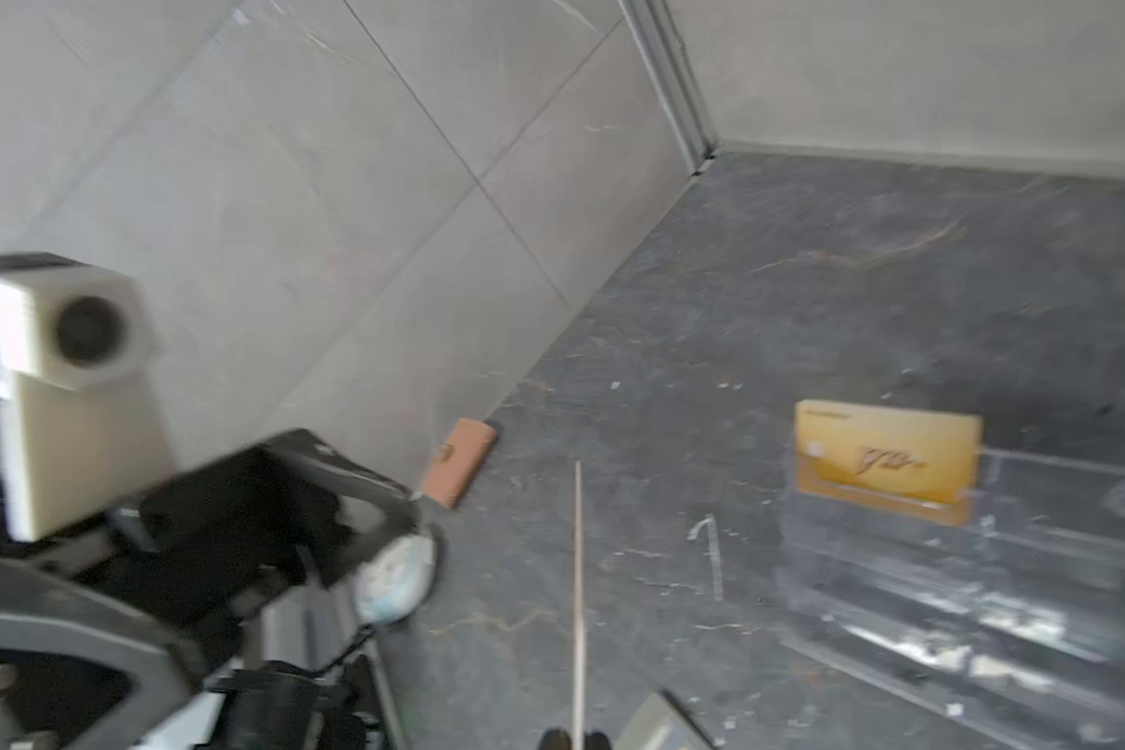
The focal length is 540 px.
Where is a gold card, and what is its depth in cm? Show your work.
Position in the image: (899, 453)
Endpoints: (880, 507), (890, 408)
Apparent size = sqrt((890 - 880)**2 + (507 - 408)**2) = 100 px
Real size ~ 5.2 cm
Depth = focal length * real size / apparent size = 540 * 5.2 / 100 = 28.1 cm
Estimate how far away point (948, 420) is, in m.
0.266
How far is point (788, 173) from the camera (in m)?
0.609
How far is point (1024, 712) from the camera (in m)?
0.281
